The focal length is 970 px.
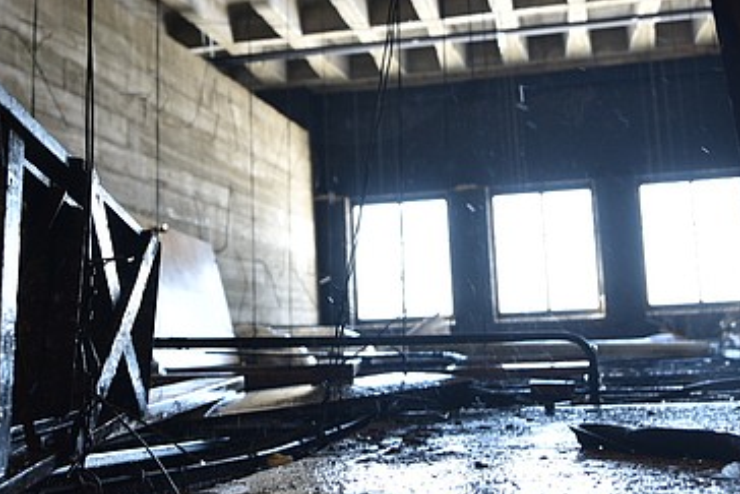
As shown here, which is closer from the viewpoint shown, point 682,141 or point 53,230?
point 53,230

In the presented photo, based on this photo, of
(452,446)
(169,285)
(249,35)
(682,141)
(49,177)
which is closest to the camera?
(49,177)

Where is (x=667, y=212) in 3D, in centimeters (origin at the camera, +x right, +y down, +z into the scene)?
(375, -47, 1310)

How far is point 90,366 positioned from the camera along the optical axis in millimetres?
2682

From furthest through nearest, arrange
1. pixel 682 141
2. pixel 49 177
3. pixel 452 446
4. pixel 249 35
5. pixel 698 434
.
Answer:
pixel 682 141 → pixel 249 35 → pixel 452 446 → pixel 698 434 → pixel 49 177

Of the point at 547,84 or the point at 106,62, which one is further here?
the point at 547,84

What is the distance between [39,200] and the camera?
2.69 meters

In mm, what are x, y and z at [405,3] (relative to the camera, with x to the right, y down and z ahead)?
(338, -2413, 9576)

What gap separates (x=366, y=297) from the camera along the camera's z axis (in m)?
13.8

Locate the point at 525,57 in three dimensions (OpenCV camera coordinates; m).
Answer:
(1.91, -2.38, 12.42)

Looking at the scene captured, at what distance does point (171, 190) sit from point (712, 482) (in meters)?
6.54

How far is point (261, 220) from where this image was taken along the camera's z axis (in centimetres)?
1114

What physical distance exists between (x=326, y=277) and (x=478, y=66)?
3.50 meters

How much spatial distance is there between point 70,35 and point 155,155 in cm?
168

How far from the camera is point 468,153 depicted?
13.3 metres

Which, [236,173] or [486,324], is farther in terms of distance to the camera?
[486,324]

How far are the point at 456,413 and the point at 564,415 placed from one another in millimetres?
563

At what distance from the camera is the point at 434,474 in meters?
2.99

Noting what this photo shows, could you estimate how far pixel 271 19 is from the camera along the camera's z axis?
29.5 ft

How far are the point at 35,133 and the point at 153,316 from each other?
4.23 feet

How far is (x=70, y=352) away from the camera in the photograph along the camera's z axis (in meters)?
2.80

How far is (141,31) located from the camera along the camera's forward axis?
8.31 metres

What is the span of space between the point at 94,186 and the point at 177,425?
140 centimetres
